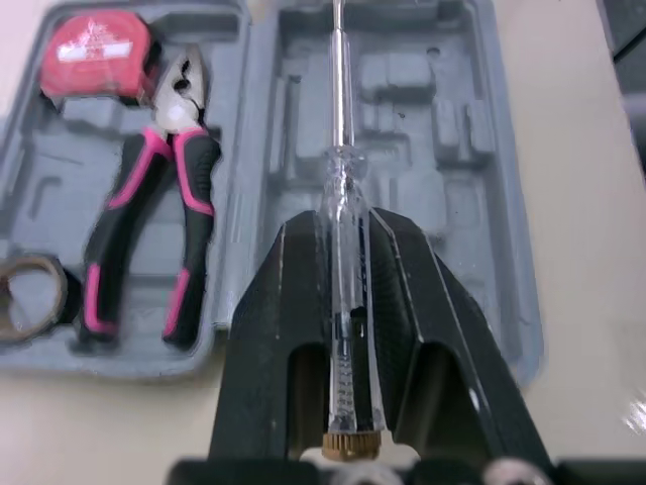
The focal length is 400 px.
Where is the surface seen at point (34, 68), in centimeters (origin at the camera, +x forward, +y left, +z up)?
(20.7, 15.3, 9.2)

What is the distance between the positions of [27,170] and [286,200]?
0.14 metres

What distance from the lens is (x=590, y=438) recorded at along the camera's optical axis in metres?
0.14

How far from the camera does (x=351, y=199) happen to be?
98mm

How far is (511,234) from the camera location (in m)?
0.17

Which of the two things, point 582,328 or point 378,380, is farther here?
point 582,328

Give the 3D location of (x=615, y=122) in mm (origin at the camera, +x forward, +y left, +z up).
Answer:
(189, -141, 58)

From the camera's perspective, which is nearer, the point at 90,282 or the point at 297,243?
the point at 297,243

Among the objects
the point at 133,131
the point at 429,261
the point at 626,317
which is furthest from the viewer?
the point at 133,131

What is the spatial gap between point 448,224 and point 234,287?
0.10 meters

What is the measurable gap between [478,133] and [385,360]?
14.8 cm

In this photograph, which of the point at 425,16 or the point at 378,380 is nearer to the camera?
the point at 378,380

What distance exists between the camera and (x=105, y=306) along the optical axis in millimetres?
163

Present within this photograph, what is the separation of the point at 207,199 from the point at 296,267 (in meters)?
0.12

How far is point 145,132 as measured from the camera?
0.610ft

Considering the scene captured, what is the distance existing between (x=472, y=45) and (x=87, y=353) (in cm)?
23.2

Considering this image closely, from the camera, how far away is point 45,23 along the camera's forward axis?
0.21m

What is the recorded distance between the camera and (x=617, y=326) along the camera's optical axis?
157 millimetres

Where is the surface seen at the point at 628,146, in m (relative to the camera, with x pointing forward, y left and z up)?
(0.184, -0.143, 0.045)

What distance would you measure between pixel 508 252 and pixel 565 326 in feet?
0.12

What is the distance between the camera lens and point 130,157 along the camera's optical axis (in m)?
0.19

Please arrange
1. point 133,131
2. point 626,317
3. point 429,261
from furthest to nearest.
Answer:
1. point 133,131
2. point 626,317
3. point 429,261

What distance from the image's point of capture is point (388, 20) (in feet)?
0.70
